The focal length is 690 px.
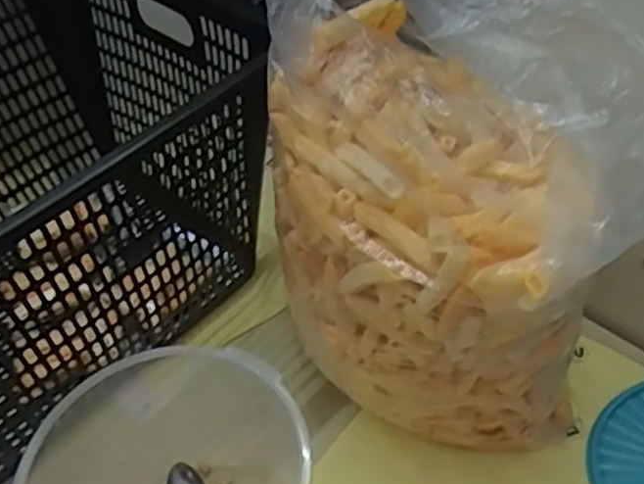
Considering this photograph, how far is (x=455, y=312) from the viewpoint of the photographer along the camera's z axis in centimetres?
42.6

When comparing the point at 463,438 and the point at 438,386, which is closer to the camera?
the point at 438,386

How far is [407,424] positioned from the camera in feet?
2.111

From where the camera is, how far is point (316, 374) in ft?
2.518

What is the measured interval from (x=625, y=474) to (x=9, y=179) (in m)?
0.823

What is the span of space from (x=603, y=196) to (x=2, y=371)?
1.639 ft

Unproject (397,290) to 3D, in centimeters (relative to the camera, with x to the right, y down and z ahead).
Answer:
(4.9, 3.2, 44.7)

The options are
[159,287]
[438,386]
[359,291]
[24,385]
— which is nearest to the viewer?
[359,291]

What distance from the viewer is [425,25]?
0.530 meters

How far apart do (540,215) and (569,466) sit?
325 millimetres

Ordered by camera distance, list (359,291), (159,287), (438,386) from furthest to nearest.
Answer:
(159,287), (438,386), (359,291)

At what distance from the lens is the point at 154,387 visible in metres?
0.766

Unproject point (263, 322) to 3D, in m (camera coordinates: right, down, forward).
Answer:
(-0.068, 0.095, 0.810)

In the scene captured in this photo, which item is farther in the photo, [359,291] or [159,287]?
[159,287]

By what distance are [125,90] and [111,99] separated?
0.028 meters

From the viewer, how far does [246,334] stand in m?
0.808

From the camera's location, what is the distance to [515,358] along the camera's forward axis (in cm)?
53.3

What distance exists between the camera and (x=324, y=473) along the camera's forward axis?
0.678m

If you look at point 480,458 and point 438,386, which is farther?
point 480,458

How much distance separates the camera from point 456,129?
538 millimetres

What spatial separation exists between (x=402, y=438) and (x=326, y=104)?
36.5 centimetres

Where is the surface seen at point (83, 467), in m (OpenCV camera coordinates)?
(-0.246, 0.234, 0.713)

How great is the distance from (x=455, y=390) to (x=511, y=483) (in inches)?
6.53
